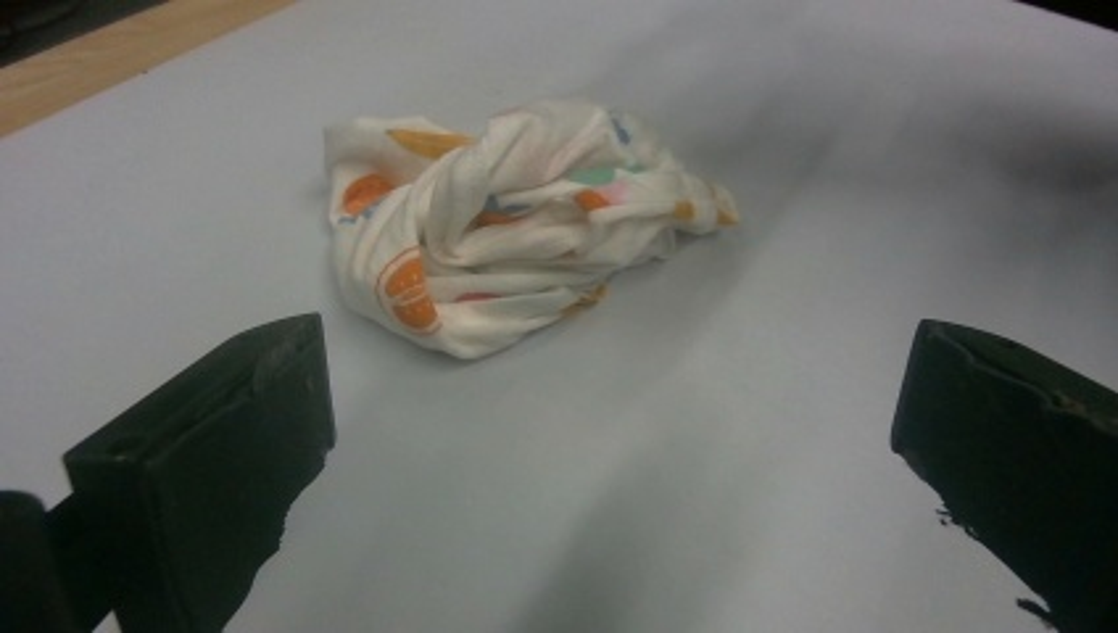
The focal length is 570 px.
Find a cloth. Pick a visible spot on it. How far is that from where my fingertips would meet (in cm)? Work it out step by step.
Where the fingertips would meet: at (608, 355), depth ≈ 11.4 cm
Cloth: at (491, 225), depth ≈ 19.0 cm
Forward = object depth - fingertip depth = 19.0 - 11.4 = 7.6 cm
Right of the fingertips ≈ -3.2 cm
Down from the fingertips ≈ -3.8 cm
Straight-line distance = √(forward² + right² + down²) = √(7.6² + (-3.2)² + (-3.8)²) = 9.1 cm
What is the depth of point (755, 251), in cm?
23.8
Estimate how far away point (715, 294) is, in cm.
22.4
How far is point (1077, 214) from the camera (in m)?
0.26
